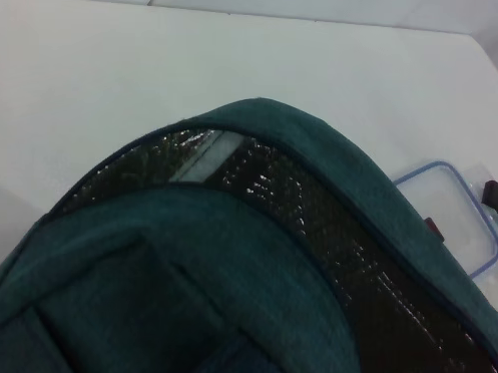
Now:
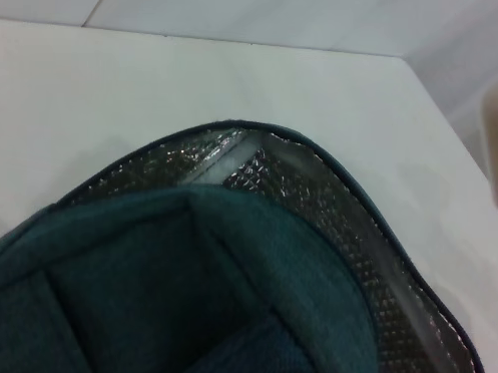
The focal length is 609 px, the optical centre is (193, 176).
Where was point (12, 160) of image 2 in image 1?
[82, 136]
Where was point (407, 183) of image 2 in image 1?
[477, 164]
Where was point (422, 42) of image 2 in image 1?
[492, 18]
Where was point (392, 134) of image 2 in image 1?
[461, 114]
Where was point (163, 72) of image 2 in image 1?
[226, 50]
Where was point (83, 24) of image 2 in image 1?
[148, 3]
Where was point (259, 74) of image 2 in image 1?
[322, 52]
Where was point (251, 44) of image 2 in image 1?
[313, 21]
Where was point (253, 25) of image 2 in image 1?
[316, 1]
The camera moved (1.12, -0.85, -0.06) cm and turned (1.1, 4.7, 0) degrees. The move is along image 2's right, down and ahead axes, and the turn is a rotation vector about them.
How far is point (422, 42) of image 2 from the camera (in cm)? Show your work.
Same point in image 1: (492, 18)
Lens distortion: small
Corrected for the turn = (492, 18) rotated by (-1.1, -4.7, 0) degrees = (431, 36)
Parallax in x = 431 − 422 = 9 px, too small to triangulate
Estimated depth ≈ 90.6 cm
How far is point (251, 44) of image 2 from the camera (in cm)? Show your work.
Same point in image 1: (313, 21)
Lens distortion: small
Corrected for the turn = (313, 21) rotated by (-1.1, -4.7, 0) degrees = (261, 35)
Parallax in x = 261 − 251 = 10 px
Pixels from centre = 261 − 193 = 68 px
Depth = (focal length × move right − pixels from centre × move ahead) ÷ parallax = (609 × 1.12 − 68 × (-0.06)) ÷ 10 = (682.08 − (-4.08)) ÷ 10 = 686.16 ÷ 10 = 68.6 cm
